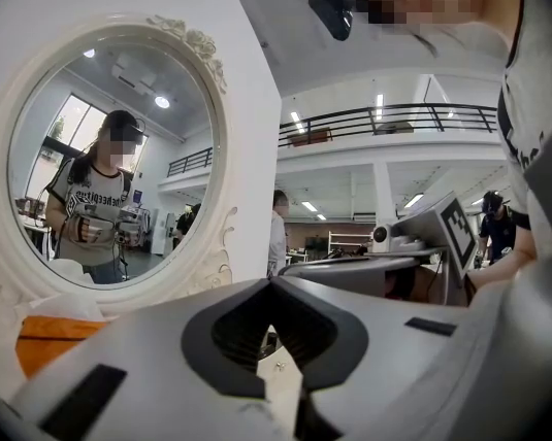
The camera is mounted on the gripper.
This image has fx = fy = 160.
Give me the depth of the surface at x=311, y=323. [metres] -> Maybe 0.071 metres.
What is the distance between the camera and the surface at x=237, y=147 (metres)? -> 0.461 metres from the camera.
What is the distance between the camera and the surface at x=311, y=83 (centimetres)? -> Depth: 222.6 centimetres.
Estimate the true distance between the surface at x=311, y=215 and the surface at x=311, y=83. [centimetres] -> That's roughly 309.0 centimetres.
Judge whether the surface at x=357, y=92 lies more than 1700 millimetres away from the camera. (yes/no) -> Yes
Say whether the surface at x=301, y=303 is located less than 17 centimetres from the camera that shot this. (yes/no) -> Yes
